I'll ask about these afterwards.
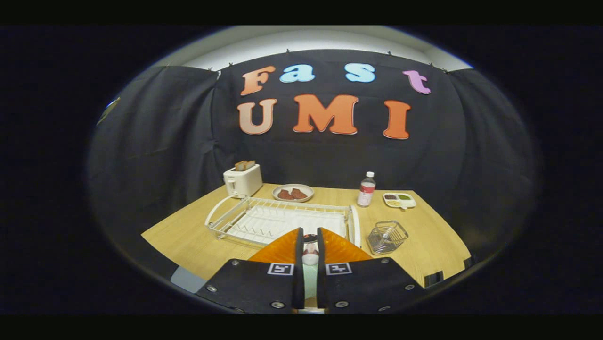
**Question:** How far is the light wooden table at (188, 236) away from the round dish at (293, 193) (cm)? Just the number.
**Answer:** 56.9

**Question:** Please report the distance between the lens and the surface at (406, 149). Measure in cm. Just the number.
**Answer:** 70.4

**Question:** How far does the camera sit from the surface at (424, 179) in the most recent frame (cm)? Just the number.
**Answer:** 71.5

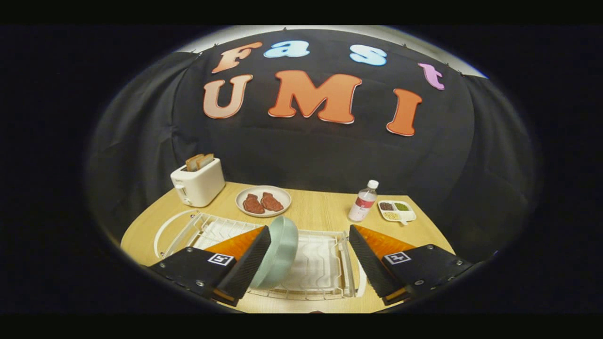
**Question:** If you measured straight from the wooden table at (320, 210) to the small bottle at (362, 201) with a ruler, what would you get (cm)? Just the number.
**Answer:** 18.8

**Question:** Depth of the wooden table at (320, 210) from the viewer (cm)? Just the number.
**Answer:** 57.5

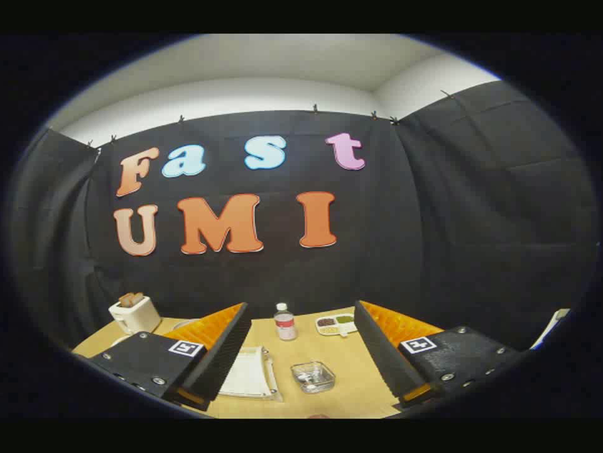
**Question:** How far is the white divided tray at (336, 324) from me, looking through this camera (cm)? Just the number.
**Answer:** 74.2

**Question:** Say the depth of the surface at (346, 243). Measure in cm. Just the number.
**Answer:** 82.7

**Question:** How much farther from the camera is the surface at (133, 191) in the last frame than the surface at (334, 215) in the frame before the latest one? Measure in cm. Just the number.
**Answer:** 10.8

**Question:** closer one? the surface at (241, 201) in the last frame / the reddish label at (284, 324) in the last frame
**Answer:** reddish label at (284, 324) in the last frame

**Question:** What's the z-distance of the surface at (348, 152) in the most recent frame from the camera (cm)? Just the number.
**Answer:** 85.7

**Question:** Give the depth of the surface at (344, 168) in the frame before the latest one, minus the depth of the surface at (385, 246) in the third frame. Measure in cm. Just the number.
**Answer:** -20.8

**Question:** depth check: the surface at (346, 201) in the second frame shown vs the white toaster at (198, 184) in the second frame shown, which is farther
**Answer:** surface at (346, 201) in the second frame shown

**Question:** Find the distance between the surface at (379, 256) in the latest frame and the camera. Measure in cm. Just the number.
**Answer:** 84.5

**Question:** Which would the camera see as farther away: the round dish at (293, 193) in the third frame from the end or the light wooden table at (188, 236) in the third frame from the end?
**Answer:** round dish

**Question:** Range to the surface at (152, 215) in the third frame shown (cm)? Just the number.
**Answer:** 68.2

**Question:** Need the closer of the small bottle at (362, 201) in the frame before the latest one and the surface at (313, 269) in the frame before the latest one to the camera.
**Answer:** surface at (313, 269) in the frame before the latest one

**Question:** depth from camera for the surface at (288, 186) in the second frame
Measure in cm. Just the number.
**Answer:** 68.5

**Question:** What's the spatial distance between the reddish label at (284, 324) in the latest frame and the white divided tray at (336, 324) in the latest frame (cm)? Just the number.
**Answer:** 25.6

